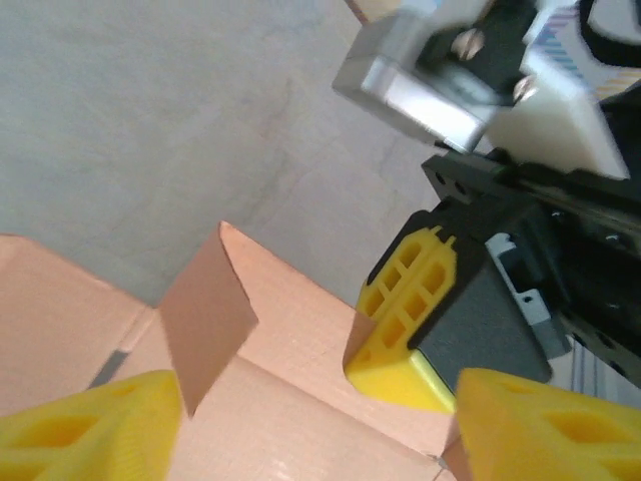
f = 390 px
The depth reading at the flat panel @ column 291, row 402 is 14.5 cm.
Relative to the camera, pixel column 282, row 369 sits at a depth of 14.0 cm.
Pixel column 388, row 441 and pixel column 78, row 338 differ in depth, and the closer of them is pixel column 78, row 338.
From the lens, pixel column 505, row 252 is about 11.8 cm away.
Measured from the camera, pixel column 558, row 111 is 10.8 cm away.
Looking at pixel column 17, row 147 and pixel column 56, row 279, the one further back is pixel column 17, row 147.
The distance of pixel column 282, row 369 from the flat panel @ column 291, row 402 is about 1.5 cm.
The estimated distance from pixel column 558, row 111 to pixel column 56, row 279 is 15.4 cm.
